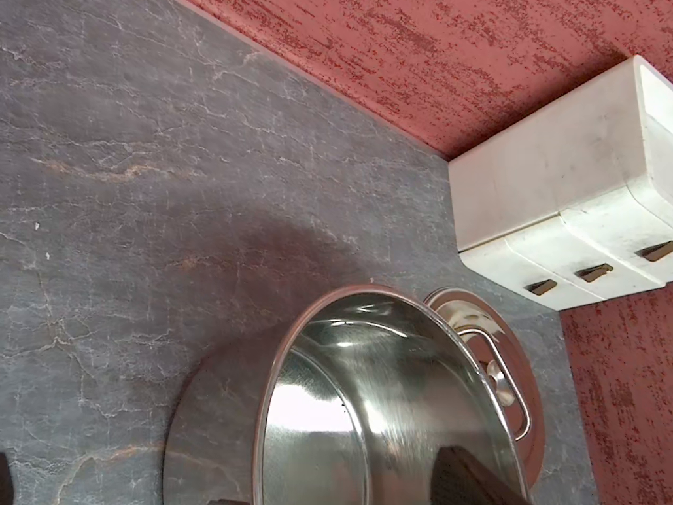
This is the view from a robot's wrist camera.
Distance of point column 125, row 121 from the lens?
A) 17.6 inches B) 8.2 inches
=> A
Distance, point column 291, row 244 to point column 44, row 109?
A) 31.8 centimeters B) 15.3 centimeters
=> A
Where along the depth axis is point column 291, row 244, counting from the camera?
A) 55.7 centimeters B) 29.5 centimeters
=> A
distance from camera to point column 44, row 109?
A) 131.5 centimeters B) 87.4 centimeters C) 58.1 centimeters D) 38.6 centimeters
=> D
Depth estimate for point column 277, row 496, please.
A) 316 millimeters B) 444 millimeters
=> B
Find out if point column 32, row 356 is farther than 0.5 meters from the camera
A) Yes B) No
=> B
